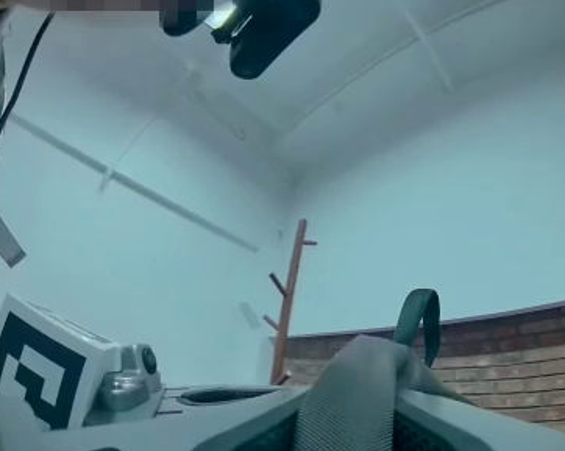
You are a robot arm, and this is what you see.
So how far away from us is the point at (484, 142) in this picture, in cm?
I'd estimate 99.5 cm.
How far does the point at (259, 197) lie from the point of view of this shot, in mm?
About 2243 mm.
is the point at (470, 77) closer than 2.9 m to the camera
yes
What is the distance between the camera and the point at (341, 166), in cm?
I'd say 202.6 cm.
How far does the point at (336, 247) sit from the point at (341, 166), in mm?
My estimate is 822 mm.
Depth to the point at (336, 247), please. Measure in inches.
Roughly 61.5 in.
